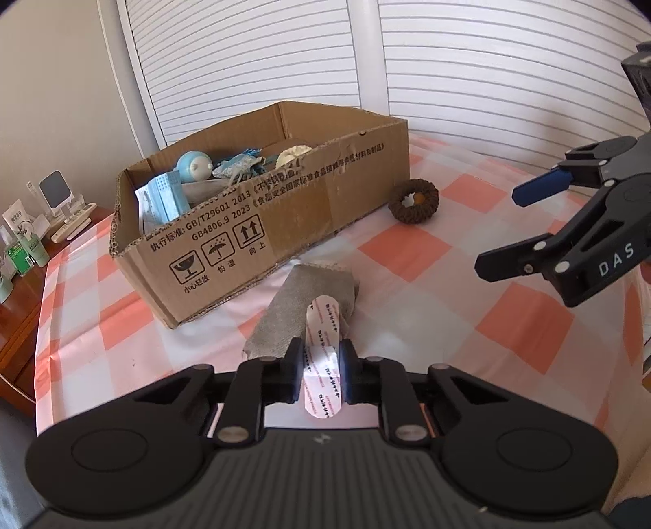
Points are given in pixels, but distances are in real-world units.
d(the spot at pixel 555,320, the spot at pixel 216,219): 0.24 m
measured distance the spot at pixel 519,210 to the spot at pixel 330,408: 0.25 m
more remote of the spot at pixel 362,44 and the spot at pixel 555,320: The spot at pixel 362,44
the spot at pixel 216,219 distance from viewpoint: 0.18 m
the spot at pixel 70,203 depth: 0.54 m
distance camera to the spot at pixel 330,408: 0.14 m
